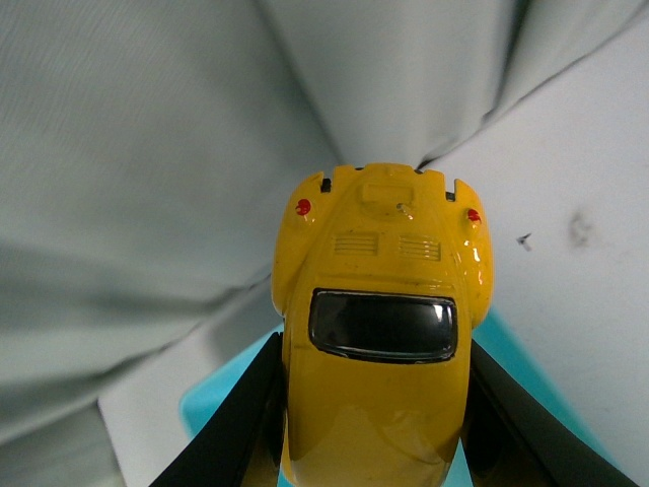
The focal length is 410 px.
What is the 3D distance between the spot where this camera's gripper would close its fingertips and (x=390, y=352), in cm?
3.0

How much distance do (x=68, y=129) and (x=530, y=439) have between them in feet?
0.467

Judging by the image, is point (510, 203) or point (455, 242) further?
point (510, 203)

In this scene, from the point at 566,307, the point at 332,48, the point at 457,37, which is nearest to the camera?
the point at 332,48

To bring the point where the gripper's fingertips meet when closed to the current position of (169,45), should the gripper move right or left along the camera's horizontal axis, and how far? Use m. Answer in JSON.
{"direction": "left", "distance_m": 0.057}

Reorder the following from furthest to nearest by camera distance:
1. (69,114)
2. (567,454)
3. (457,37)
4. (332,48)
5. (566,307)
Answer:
(566,307) > (457,37) > (332,48) > (69,114) > (567,454)

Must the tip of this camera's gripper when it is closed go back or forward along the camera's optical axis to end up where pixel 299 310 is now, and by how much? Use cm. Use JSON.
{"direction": "back", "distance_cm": 2.6}

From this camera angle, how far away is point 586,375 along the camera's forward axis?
1.084 ft

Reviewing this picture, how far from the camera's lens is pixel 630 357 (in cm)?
32.5

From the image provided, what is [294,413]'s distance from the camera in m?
0.077

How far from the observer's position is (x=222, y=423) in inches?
2.65

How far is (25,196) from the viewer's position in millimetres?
132

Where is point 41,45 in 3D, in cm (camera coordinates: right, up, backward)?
(-7.1, 5.2, -10.1)

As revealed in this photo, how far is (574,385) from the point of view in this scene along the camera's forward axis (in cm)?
33.2

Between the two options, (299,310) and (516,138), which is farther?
(516,138)

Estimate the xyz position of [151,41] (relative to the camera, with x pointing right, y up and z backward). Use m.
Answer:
(-0.051, 0.062, -0.120)

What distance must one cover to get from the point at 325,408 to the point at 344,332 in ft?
0.049

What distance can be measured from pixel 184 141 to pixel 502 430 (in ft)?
0.475

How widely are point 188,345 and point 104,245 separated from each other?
275mm

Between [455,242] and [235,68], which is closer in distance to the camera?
[455,242]

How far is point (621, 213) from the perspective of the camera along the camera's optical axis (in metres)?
0.348

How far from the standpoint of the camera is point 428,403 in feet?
0.238

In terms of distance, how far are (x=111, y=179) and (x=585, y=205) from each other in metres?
0.375

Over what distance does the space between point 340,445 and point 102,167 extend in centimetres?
12.4

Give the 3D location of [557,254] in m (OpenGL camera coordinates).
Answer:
(0.206, -0.004, -0.355)

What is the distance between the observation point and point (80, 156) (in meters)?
0.133

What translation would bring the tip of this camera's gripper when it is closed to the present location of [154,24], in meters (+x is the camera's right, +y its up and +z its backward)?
(-0.058, 0.087, -0.015)
